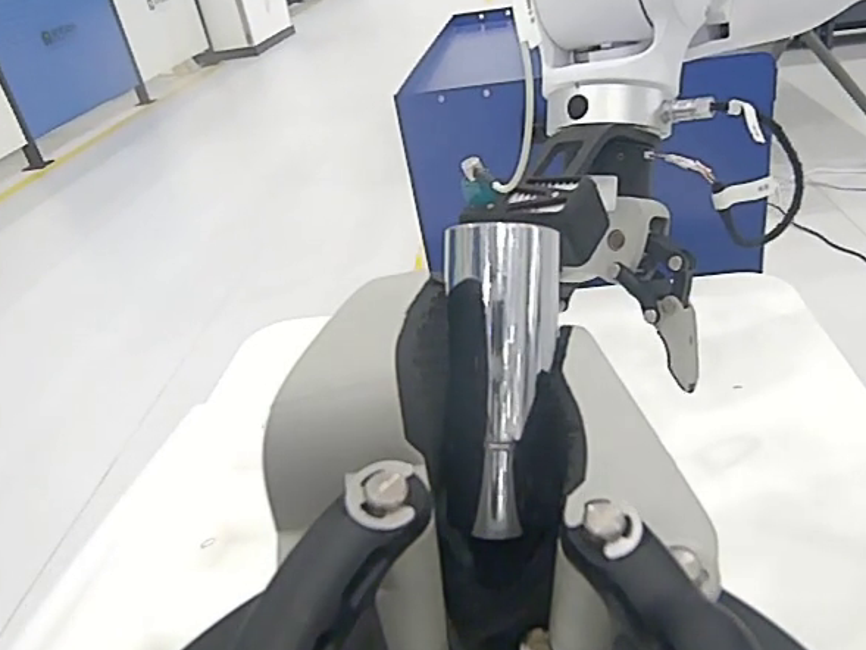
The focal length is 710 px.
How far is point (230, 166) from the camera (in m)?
3.47
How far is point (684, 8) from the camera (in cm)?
38.1
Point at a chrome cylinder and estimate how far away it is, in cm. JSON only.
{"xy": [500, 266], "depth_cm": 10.9}
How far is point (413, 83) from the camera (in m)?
0.80
